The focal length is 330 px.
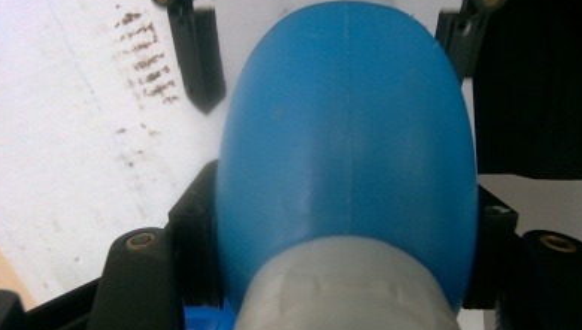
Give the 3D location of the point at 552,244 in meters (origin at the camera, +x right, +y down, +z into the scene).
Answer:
(0.056, 0.017, 0.068)

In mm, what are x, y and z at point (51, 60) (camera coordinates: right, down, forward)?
(-201, -88, 274)

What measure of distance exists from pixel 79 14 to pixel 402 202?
0.296 metres

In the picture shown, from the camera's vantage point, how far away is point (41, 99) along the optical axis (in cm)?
28.9

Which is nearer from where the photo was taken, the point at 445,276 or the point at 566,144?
the point at 445,276

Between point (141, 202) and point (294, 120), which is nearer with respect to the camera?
point (294, 120)

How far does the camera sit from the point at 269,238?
69 mm

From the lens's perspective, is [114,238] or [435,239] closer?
[435,239]

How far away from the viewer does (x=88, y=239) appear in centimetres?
34.4

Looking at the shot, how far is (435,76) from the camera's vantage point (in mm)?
73

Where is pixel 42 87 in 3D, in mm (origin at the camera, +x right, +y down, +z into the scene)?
(-217, -68, 285)

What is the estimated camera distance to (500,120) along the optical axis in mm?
330

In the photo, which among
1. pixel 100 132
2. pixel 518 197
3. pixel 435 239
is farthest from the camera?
pixel 518 197

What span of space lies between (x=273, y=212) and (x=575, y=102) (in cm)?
36.9

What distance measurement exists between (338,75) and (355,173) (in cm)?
2.2

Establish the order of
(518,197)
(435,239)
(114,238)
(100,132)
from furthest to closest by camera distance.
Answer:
(518,197)
(114,238)
(100,132)
(435,239)

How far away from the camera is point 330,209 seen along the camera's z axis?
6.6 cm

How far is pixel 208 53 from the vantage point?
5.65 inches

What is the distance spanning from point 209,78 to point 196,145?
0.479 ft

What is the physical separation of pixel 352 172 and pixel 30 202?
0.392 meters

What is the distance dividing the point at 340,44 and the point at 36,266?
0.450 m

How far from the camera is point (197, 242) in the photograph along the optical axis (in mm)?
78

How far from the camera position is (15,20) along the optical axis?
26.6 cm
